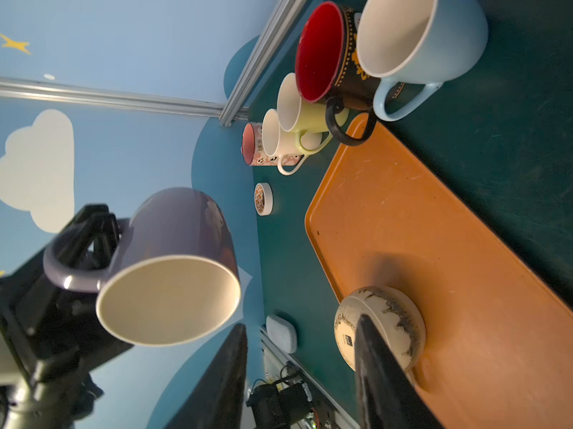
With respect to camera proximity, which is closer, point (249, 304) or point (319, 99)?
point (319, 99)

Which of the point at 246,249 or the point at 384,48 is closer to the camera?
the point at 384,48

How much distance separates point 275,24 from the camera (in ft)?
1.403

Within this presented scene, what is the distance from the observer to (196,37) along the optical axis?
51.2 centimetres

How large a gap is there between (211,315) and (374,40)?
0.916ft

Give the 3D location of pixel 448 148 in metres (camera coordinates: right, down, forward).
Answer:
(0.180, -0.069, 0.262)

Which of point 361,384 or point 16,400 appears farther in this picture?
point 16,400

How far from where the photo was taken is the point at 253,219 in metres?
0.865

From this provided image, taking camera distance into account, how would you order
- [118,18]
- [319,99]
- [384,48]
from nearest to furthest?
[384,48]
[319,99]
[118,18]

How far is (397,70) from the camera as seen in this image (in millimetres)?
197

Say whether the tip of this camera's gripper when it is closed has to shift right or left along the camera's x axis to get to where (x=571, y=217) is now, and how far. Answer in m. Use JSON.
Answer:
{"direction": "right", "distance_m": 0.224}

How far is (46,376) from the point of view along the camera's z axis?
16.6 cm

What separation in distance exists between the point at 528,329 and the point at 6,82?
3.417 ft

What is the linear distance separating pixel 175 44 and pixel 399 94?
0.505 meters

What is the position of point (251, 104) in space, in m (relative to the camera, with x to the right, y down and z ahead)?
(-0.114, -0.345, 0.780)

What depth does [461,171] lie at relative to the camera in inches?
10.01

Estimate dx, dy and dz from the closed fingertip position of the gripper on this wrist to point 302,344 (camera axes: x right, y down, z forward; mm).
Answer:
(39, 251, 514)

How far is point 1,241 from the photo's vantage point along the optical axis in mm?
602

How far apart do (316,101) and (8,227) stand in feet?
2.639

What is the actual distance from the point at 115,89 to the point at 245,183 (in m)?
0.452

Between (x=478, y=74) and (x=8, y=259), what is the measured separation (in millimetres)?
977

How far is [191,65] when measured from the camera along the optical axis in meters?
0.605

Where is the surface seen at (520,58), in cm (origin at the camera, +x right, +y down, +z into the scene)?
(20.7, -12.9, 20.1)

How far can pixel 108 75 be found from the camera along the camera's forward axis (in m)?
0.604

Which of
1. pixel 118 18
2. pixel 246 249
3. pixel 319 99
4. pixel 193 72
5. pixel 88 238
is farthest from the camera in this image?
pixel 246 249

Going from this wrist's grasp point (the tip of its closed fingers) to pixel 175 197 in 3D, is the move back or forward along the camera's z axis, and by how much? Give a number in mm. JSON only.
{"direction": "forward", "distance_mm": 80}

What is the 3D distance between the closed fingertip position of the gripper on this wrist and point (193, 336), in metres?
0.126
